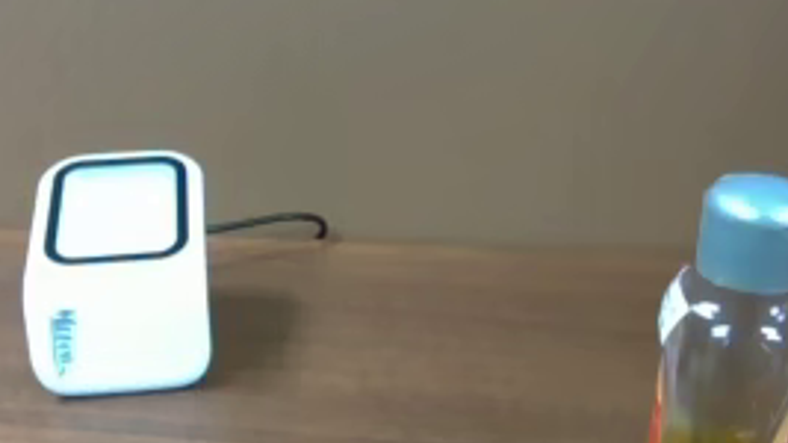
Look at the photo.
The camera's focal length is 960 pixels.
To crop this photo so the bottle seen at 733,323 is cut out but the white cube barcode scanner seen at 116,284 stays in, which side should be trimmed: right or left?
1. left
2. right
2.
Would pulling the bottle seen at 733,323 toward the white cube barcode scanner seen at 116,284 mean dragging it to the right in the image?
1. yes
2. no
2.
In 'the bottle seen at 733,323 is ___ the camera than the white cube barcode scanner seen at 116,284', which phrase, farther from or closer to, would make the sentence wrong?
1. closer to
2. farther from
2.
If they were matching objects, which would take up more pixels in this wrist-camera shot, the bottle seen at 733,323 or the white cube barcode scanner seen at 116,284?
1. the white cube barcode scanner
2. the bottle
2.
